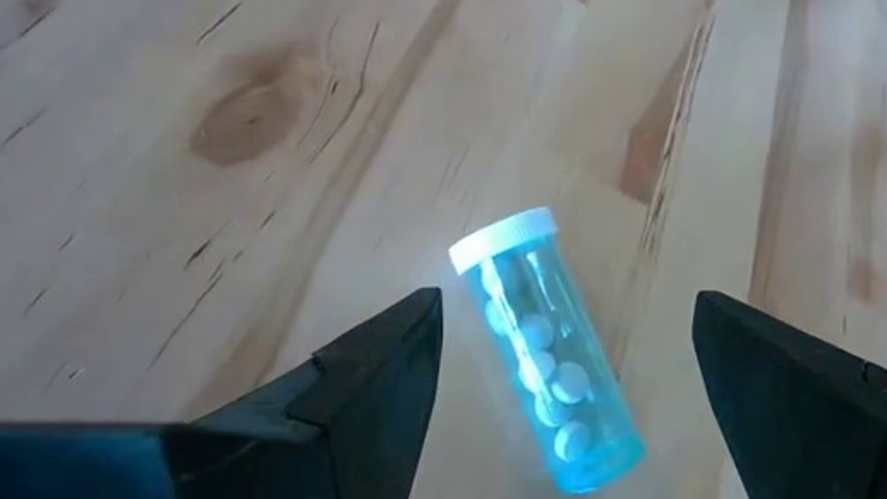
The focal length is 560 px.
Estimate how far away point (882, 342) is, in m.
0.203
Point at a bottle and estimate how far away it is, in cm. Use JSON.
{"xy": [508, 259], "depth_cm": 13.0}
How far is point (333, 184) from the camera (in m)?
0.138
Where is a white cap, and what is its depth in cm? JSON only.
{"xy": [522, 227], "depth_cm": 13.0}
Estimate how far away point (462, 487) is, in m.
0.127
